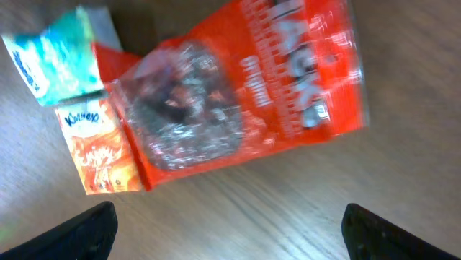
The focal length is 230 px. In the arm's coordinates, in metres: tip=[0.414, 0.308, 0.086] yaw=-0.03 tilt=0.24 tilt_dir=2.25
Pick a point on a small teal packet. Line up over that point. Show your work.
Small teal packet: pixel (52, 55)
Where the gripper would land: (242, 162)
Gap right in the image ~ -0.130 m
Gap up in the image ~ 0.066 m
Image right, in the arm's axes = (cos(yaw), sin(yaw)) = (cos(-0.03), sin(-0.03)) = (1.000, -0.030)
Image up, in the arm's axes = (-sin(yaw), cos(yaw)) = (0.030, 1.000)
Move = gap right * image right + gap up * image up = -0.130 * (1.000, -0.030) + 0.066 * (0.030, 1.000) = (-0.128, 0.070) m
Target = tip + move = (0.414, 0.308) + (-0.128, 0.070) = (0.286, 0.378) m
Distance to move = sqrt((-0.128)**2 + 0.070**2) = 0.146 m
Lined up to begin with (within 0.02 m)? 0.146 >= 0.02, so no
